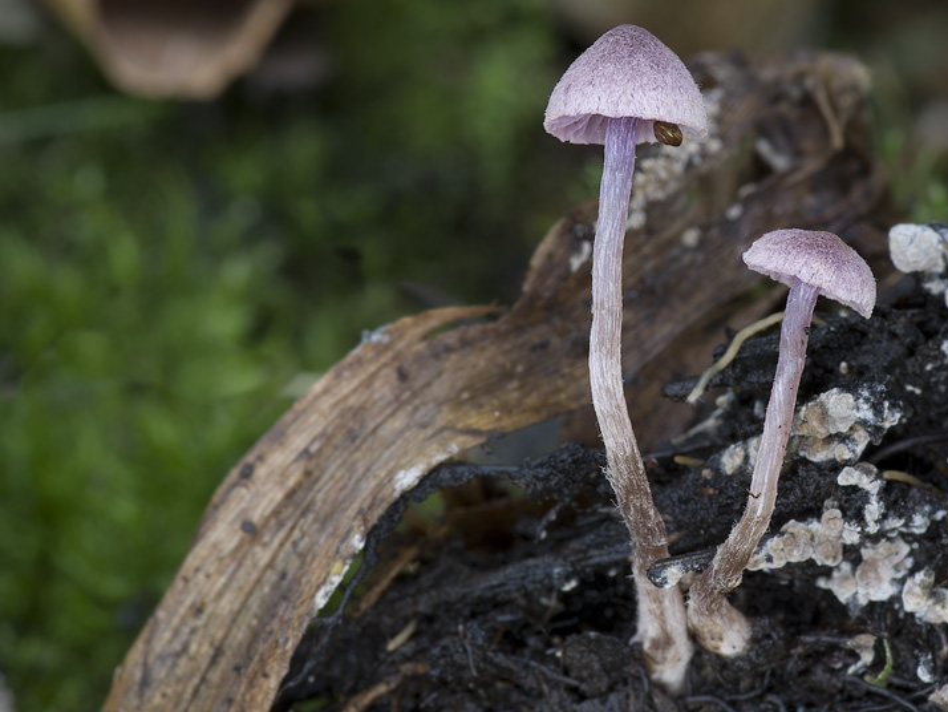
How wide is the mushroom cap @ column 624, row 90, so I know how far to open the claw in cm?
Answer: 1.1 centimeters
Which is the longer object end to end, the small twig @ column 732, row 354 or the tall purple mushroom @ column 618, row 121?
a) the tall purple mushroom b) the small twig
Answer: a
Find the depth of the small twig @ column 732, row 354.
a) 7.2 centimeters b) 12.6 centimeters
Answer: b
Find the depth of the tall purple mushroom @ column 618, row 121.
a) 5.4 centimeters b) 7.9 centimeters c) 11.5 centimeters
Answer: c
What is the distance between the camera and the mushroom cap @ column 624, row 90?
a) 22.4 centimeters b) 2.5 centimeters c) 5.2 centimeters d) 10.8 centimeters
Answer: d
